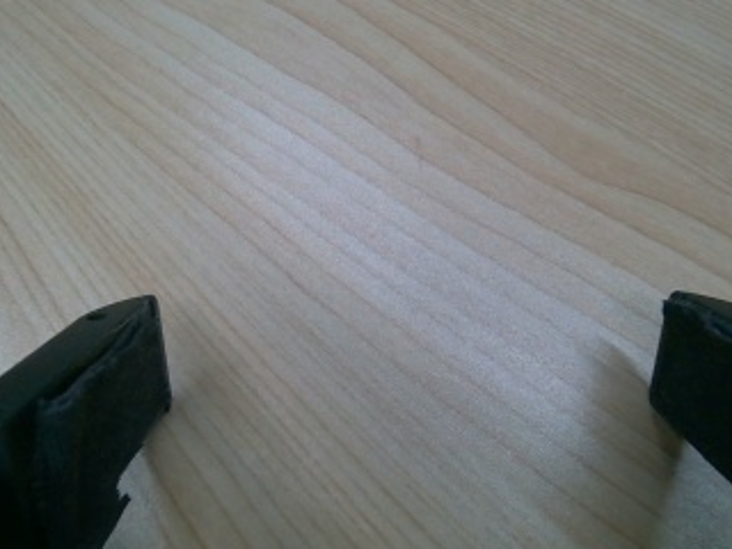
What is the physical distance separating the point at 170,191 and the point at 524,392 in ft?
0.294

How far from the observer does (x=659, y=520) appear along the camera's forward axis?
0.086 meters

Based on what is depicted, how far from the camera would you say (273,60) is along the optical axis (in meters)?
0.136

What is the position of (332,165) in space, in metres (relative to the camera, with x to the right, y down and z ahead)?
(-0.008, -0.026, 0.120)

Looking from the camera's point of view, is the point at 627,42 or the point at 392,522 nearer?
the point at 392,522

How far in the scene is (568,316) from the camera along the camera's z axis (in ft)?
0.339

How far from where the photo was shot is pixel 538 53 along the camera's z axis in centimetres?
14.0

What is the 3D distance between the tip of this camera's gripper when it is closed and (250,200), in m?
0.043

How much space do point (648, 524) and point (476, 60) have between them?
11.7 centimetres

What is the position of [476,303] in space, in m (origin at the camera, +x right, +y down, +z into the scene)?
(0.023, 0.006, 0.104)

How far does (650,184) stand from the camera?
0.393 feet

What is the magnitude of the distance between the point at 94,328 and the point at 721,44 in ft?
0.575

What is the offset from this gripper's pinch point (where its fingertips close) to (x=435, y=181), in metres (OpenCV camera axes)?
(0.009, -0.031, 0.006)

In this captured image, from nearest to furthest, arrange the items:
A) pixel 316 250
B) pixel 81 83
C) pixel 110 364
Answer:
pixel 110 364
pixel 316 250
pixel 81 83

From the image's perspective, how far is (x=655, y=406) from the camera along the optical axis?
9.2 cm

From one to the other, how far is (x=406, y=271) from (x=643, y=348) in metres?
0.051

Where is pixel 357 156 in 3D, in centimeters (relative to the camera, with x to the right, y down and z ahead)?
(-0.2, -2.9, 12.1)

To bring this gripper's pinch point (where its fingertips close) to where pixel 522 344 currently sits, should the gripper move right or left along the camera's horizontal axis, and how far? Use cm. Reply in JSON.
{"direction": "right", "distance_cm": 2.4}

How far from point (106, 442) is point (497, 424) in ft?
0.215

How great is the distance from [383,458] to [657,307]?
0.066 metres

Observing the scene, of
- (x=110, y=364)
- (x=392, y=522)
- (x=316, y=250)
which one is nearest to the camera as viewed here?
(x=110, y=364)

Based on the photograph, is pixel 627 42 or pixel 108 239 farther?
pixel 627 42

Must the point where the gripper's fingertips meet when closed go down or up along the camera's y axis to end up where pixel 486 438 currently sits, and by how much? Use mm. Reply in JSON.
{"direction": "down", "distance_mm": 22}

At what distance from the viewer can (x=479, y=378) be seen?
3.82 inches

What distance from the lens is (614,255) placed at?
0.110 m

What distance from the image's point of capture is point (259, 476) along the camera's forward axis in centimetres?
8.8

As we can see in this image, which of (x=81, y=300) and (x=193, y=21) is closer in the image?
(x=81, y=300)
